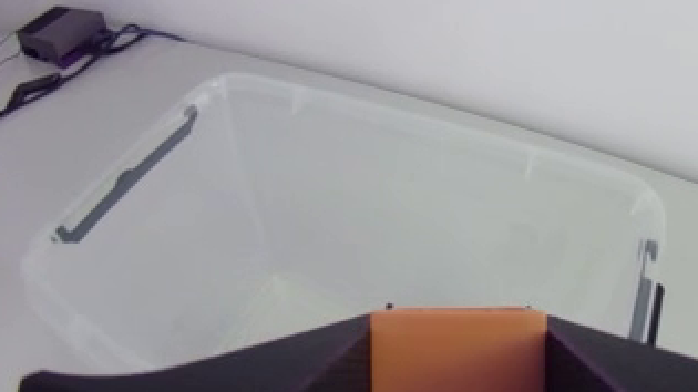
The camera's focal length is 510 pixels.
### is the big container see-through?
yes, it's clear

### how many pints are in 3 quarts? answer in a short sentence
there are 6 pints in 3 quarts.

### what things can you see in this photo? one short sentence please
there's a clear plastic bin, an orange block between dark gripper fingers, and a dark box with cables in the corner.

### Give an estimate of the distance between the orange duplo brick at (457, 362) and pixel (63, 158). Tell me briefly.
About 66.2 cm apart.

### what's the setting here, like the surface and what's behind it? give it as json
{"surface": "plain whitish surface", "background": "white wall"}

